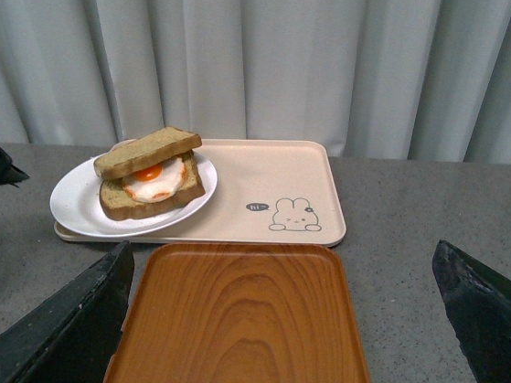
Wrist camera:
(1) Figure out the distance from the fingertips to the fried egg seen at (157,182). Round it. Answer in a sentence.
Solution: The fried egg seen at (157,182) is located 42 centimetres from the end effector's fingertips.
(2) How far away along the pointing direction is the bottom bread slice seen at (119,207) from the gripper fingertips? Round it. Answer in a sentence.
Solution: In the pointing direction, the distance still to close between the jaws and the bottom bread slice seen at (119,207) is 31 centimetres.
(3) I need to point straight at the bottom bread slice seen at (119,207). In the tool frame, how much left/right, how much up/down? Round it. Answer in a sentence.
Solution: The gripper should go 17 centimetres to the left and 21 centimetres down.
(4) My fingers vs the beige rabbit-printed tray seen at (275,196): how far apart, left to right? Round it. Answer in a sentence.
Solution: The lateral move that lines the hand up with the beige rabbit-printed tray seen at (275,196) is 3 centimetres to the right.
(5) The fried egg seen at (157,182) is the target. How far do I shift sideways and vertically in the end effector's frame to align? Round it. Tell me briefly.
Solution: Move 13 centimetres to the left and 20 centimetres down.
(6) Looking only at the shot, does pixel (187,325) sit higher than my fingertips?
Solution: No.
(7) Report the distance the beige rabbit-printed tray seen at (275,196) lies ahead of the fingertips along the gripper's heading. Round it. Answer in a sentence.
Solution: Ignoring sideways offset, the beige rabbit-printed tray seen at (275,196) is ahead of the fingertips along the tool axis by 37 centimetres.
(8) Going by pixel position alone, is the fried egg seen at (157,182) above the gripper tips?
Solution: Yes.
